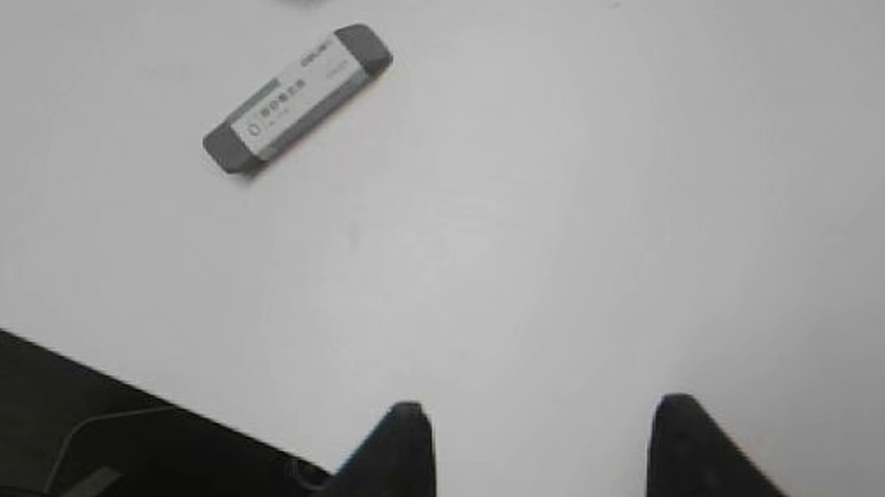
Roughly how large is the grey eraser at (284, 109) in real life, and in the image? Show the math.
True size ≈ 6.4 cm
Opposite edges: (217, 163), (376, 35)
Apparent size = sqrt((376 - 217)^2 + (163 - 35)^2) = 204 px
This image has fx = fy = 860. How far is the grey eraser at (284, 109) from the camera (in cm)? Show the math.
Depth = focal length * true size / apparent size = 860 * 6.4 / 204 = 27.0 cm
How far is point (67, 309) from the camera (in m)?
0.27
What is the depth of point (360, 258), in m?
0.27
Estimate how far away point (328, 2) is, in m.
0.28
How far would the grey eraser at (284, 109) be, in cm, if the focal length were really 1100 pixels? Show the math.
Depth = focal length * true size / apparent size = 1100 * 6.4 / 204 = 34.5 cm
